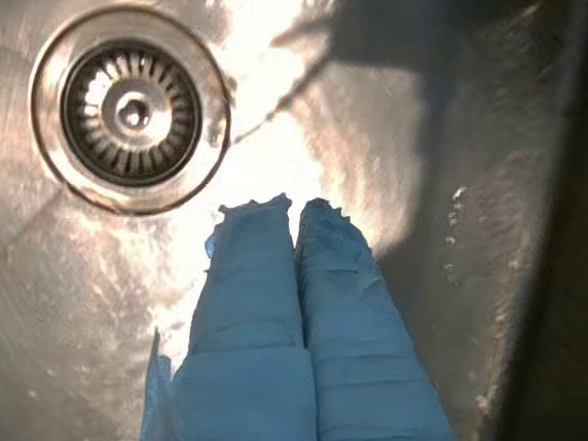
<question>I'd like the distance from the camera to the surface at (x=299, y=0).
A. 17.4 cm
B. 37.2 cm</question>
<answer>B</answer>
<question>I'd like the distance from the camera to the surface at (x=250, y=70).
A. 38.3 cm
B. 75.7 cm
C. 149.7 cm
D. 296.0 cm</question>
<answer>A</answer>
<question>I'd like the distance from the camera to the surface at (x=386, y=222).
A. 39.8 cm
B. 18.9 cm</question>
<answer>A</answer>
